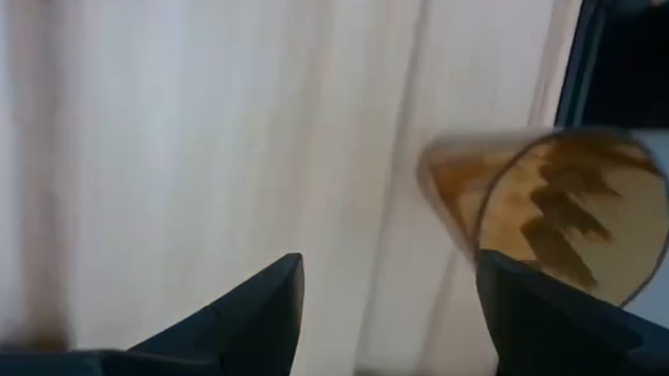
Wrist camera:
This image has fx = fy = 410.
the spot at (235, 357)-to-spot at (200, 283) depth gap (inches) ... 8.7
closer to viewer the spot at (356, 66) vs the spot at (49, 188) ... spot at (356, 66)
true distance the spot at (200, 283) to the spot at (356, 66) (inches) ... 6.9
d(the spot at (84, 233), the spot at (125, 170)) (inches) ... 2.0
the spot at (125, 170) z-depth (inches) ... 10.4
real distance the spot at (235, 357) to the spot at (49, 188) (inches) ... 12.4
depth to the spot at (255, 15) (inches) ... 9.8
